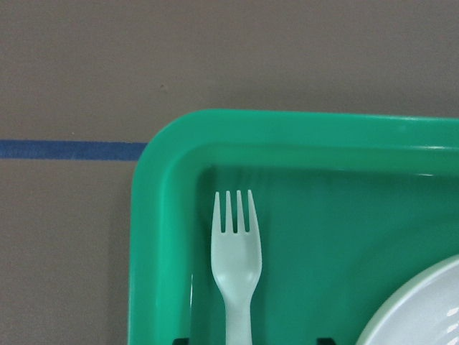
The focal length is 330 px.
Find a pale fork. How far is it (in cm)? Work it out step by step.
Pixel: (234, 251)
Endpoints: (211, 267), (261, 267)
Size in the image = 261 − 211 = 50 px
Real size ≈ 2.3 cm
Depth = focal length × real size ÷ size in the image = 330 × 2.3 ÷ 50 = 15.2 cm
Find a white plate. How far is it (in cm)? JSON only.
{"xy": [419, 315], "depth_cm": 16.2}
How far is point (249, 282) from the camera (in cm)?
15.6
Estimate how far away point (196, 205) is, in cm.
17.1
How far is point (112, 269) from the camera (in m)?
0.18
